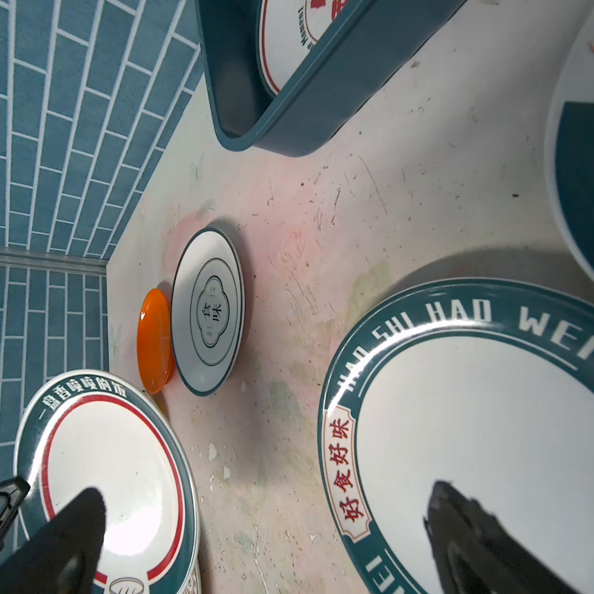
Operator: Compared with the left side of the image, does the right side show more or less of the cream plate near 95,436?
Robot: less
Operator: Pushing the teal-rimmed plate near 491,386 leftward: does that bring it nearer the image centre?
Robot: yes
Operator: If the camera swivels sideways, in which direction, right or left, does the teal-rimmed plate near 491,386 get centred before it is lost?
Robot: right
